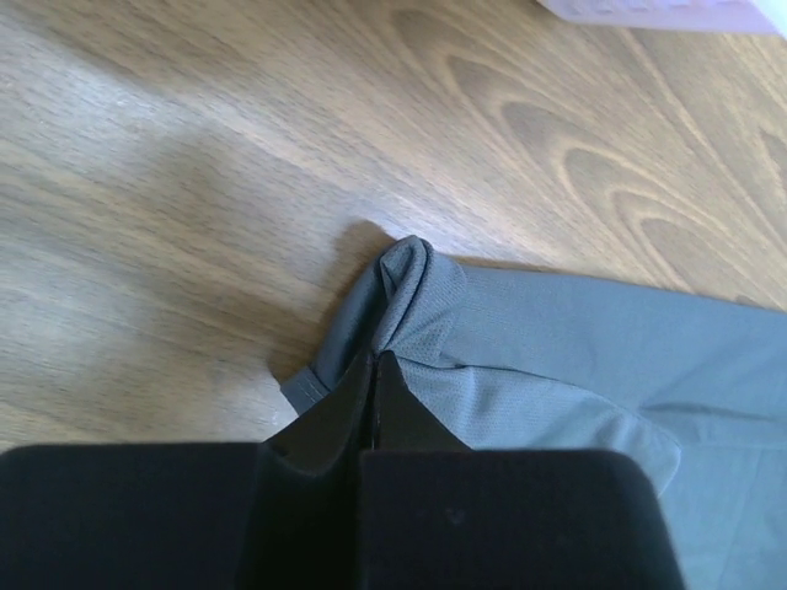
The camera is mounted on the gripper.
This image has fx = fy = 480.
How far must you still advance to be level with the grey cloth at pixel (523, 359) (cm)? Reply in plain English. Still 3.1 cm.
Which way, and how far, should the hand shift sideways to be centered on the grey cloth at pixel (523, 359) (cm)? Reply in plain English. My estimate is 6.0 cm right.
